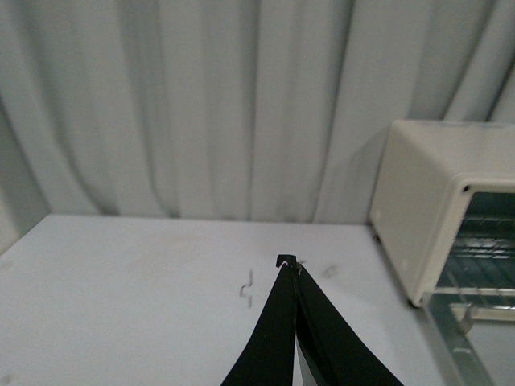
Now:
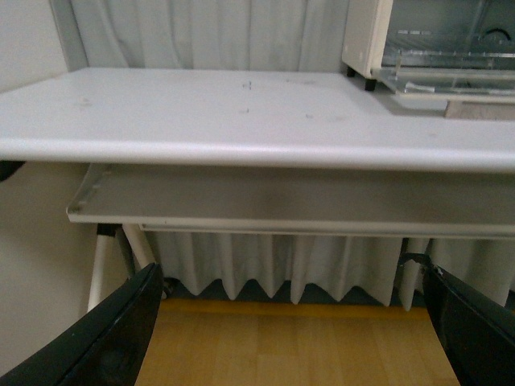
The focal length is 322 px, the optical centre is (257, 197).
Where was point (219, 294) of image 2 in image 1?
hidden
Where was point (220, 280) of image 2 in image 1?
hidden
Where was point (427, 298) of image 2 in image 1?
on the gripper
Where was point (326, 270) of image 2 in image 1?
hidden
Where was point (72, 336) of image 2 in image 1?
on the gripper
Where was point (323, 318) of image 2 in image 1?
hidden
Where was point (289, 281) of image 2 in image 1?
hidden
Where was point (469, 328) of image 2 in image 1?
on the gripper
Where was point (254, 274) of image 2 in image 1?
hidden
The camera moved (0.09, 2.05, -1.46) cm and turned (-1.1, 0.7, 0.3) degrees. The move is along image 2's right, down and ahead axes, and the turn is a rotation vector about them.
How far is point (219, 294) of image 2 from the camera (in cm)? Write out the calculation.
Same point in image 1: hidden, so can't triangulate
Depth by eye ≈ 93.8 cm
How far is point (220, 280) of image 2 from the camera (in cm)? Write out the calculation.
Same point in image 1: hidden, so can't triangulate
Depth by eye ≈ 95.4 cm
